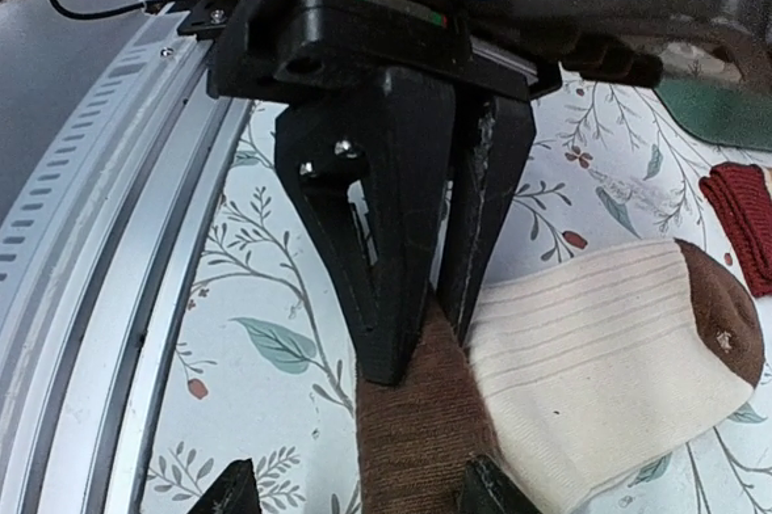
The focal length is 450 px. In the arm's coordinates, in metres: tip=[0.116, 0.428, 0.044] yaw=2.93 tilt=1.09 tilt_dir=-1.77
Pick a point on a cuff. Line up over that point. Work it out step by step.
Cuff: pixel (424, 449)
Going straight down, the gripper lands at: (361, 482)
Gap right in the picture ≈ 0.016 m
Gap up in the picture ≈ 0.007 m
Picture right, in the arm's axes = (cos(yaw), sin(yaw)) = (cos(2.93), sin(2.93)) = (-0.978, 0.210)
Picture up, in the arm's axes = (-sin(yaw), cos(yaw)) = (-0.210, -0.978)
Move = gap right * picture right + gap up * picture up = 0.016 * (-0.978, 0.210) + 0.007 * (-0.210, -0.978) = (-0.017, -0.003) m
New position = tip + move = (0.116, 0.428) + (-0.017, -0.003) = (0.099, 0.425) m
Length of the move = sqrt((-0.017)^2 + (-0.003)^2) = 0.017 m
Lined up before moving (within 0.02 m)? 0.017 < 0.02, so yes
